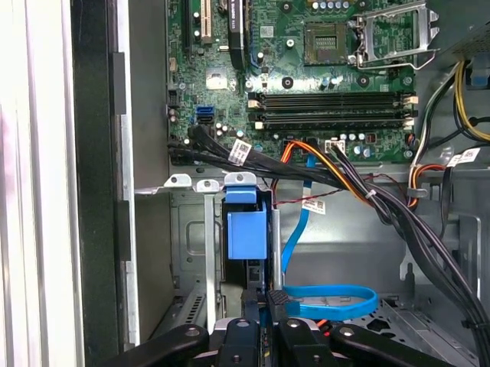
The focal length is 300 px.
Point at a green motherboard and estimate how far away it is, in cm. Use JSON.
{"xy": [300, 41], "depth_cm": 30.2}
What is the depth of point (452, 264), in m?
0.208
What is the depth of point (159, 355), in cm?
8.7
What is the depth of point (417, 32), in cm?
28.1
